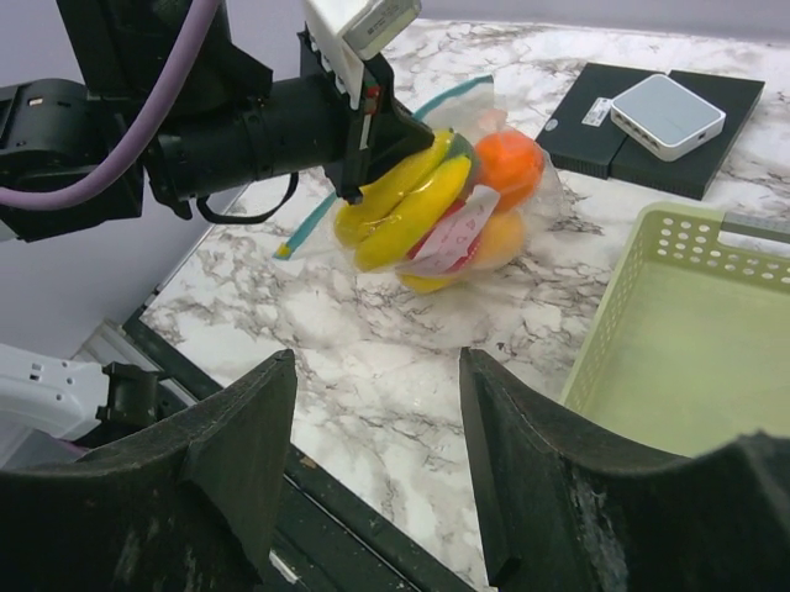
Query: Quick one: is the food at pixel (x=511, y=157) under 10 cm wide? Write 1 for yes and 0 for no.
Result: 1
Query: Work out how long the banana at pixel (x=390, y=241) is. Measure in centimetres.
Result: ~13 cm.
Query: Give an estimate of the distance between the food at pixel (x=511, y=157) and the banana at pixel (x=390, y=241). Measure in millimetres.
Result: ~137 mm.
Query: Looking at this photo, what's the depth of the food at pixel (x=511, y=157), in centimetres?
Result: ~43 cm.
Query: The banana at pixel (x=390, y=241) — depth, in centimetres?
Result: ~39 cm.
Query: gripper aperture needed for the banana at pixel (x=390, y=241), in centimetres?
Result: ~3 cm.
